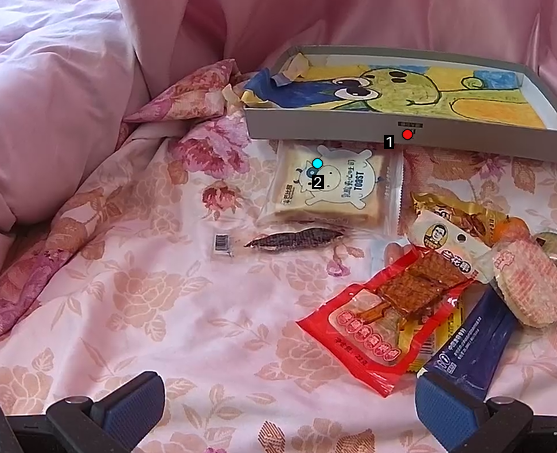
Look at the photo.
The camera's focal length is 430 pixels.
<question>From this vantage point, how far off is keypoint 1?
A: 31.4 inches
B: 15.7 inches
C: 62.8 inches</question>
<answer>B</answer>
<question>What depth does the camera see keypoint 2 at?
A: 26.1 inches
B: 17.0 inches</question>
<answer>B</answer>
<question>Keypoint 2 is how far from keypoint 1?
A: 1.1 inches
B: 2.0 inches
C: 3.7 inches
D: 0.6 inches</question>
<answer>C</answer>
